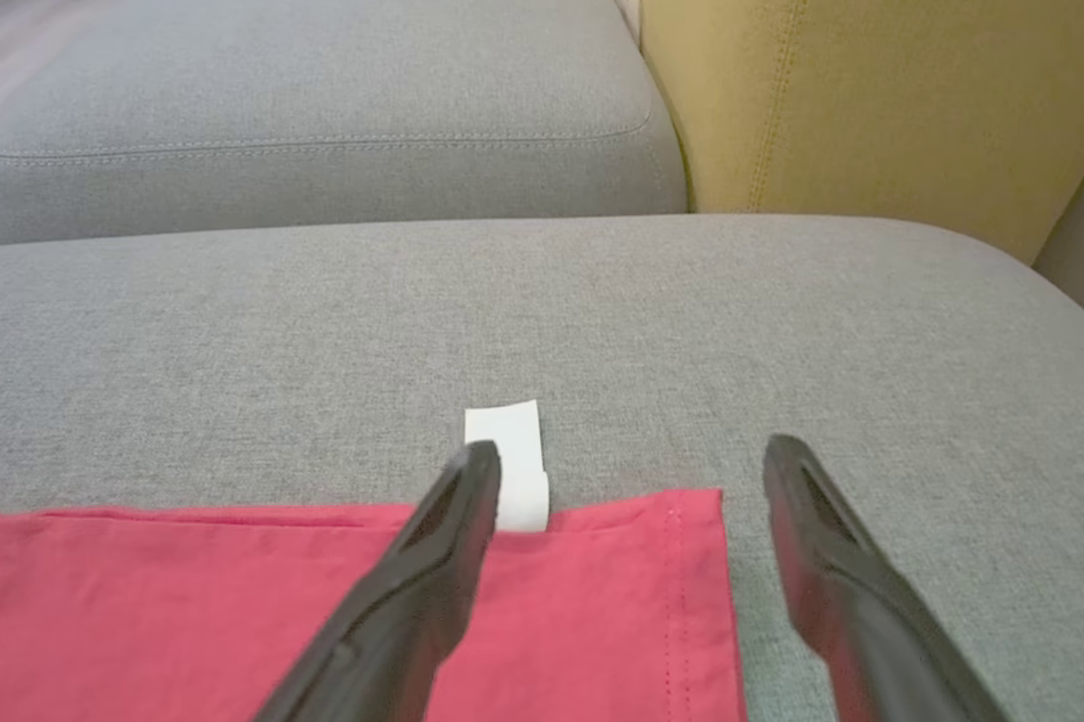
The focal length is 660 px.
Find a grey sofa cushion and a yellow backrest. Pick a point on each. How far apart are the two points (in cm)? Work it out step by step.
Grey sofa cushion: at (370, 65), depth ≈ 51.3 cm
Yellow backrest: at (907, 23), depth ≈ 41.3 cm
Gap in the image plane ≈ 38.2 cm
Depth gap = 51.3 - 41.3 = 10.0 cm
Distance = √(gap in the image plane² + depth gap²) = √(38.2² + 10.0²) = 39.5 cm
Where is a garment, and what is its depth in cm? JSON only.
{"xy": [32, 661], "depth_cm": 15.6}
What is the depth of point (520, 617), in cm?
17.5
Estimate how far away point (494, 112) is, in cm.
50.3
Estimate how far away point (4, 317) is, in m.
0.26
